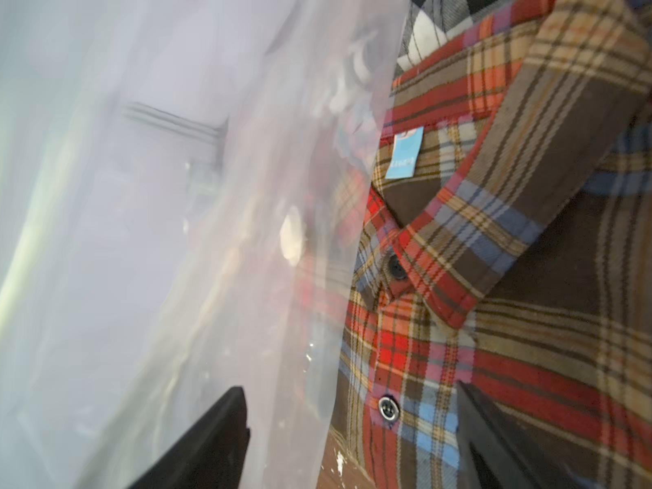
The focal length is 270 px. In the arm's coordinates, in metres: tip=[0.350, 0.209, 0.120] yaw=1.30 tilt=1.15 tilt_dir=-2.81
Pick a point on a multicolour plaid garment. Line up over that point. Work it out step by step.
Multicolour plaid garment: at (615, 214)
Going straight down, the gripper lands at: (443, 389)
Gap right in the image: about 0.079 m
Gap up in the image: about 0.060 m
Image right, in the arm's axes = (cos(yaw), sin(yaw)) = (cos(1.30), sin(1.30)) = (0.267, 0.964)
Image up, in the arm's axes = (-sin(yaw), cos(yaw)) = (-0.964, 0.267)
Move = gap right * image right + gap up * image up = 0.079 * (0.267, 0.964) + 0.060 * (-0.964, 0.267) = (-0.037, 0.092) m
New position = tip + move = (0.350, 0.209) + (-0.037, 0.092) = (0.313, 0.301) m
Length of the move = sqrt((-0.037)^2 + 0.092^2) = 0.099 m
Already lined up (within 0.02 m)? 0.099 >= 0.02, so no
